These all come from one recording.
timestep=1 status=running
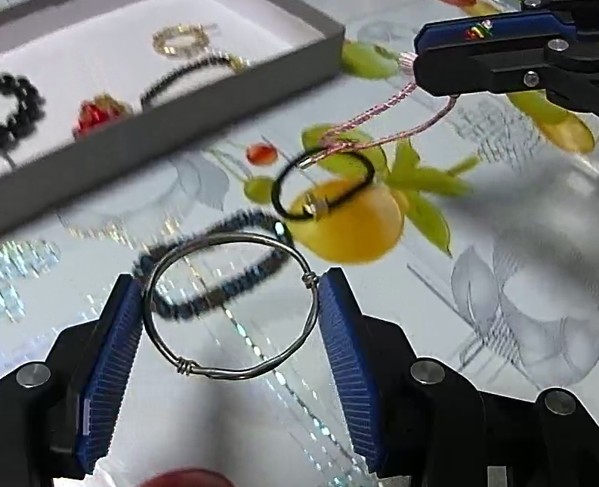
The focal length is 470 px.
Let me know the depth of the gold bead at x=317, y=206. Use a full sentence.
The camera sees the gold bead at x=317, y=206 at a depth of 22.8 cm.
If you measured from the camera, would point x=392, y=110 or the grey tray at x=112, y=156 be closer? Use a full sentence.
In this photo, of point x=392, y=110 and the grey tray at x=112, y=156, the one closer to the camera is the grey tray at x=112, y=156.
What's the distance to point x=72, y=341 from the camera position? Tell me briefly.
The scene depth at point x=72, y=341 is 8.8 cm.
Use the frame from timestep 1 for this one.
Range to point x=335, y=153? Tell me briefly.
The image puts point x=335, y=153 at a depth of 25.2 cm.
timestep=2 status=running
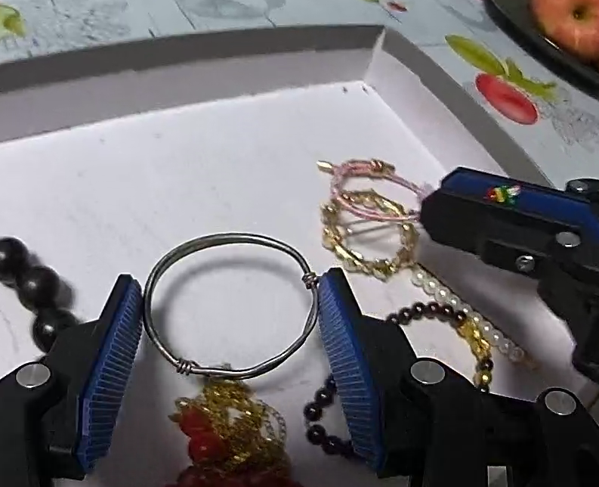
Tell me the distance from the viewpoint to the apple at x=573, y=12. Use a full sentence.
Seen from the camera, the apple at x=573, y=12 lies at a depth of 31.8 cm.
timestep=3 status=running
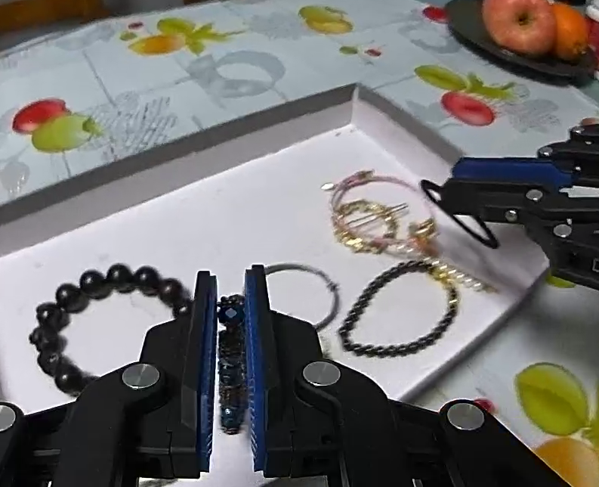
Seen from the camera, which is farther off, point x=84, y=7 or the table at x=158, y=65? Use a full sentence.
Of point x=84, y=7 and the table at x=158, y=65, the more distant from the viewpoint is point x=84, y=7.
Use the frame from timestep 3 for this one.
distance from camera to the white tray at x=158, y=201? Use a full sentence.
From the lens, the white tray at x=158, y=201 is about 28.1 cm away.
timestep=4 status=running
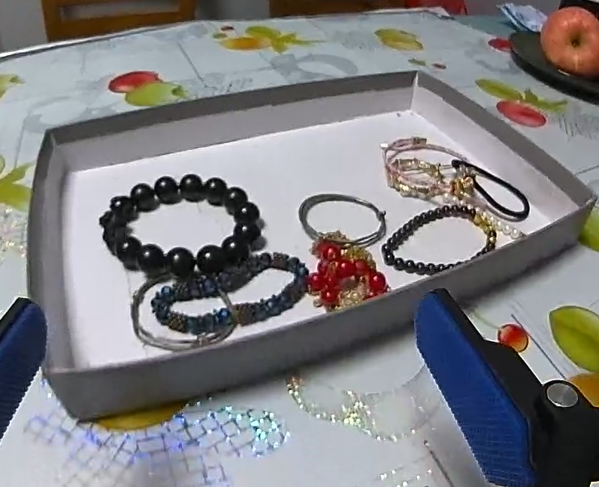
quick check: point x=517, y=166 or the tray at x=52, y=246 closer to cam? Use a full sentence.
In the comparison between point x=517, y=166 and the tray at x=52, y=246, the closer to the camera is the tray at x=52, y=246.
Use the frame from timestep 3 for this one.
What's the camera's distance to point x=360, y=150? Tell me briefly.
Point x=360, y=150 lies at roughly 33.0 cm from the camera.
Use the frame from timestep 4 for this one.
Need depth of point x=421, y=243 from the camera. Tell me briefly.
From the lens, point x=421, y=243 is about 25.5 cm away.
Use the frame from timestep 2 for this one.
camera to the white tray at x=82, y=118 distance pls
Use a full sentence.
In camera coordinates, the white tray at x=82, y=118 has a depth of 16.9 cm.
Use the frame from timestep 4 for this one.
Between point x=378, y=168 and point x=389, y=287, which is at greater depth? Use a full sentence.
In terms of distance to the camera, between point x=378, y=168 and point x=389, y=287 the larger belongs to point x=378, y=168.
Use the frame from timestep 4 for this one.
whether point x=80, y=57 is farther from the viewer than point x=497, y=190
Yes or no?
Yes
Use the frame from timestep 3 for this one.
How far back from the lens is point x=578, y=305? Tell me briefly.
The distance from the camera to point x=578, y=305 is 25.3 cm.
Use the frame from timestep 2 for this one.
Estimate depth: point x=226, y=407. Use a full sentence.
Judging by eye, point x=226, y=407 is 12.6 cm from the camera.
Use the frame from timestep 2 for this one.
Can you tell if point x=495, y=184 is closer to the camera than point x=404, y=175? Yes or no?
Yes
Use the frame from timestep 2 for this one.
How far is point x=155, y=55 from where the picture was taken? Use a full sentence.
Relative to the camera, point x=155, y=55 sits at a depth of 16.9 cm.
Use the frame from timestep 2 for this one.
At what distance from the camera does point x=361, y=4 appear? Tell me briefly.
The camera sees point x=361, y=4 at a depth of 32.6 cm.
